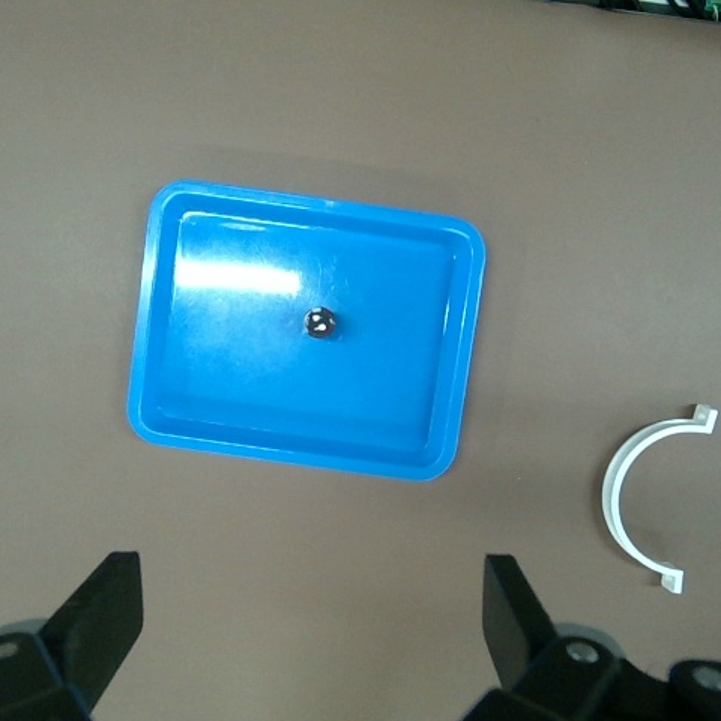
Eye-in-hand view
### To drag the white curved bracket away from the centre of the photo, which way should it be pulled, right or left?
Right.

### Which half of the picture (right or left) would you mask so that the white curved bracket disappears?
Right.

